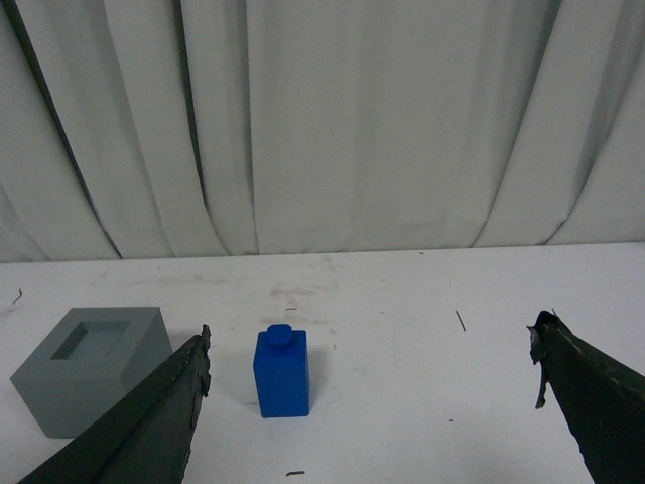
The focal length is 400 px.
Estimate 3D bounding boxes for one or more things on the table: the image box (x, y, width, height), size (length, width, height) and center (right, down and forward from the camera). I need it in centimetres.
1. blue rectangular bottle: [253, 324, 56, 93]; [4.6, 3.3, 8.9]; [-3.6, 12.2, 36.7] cm

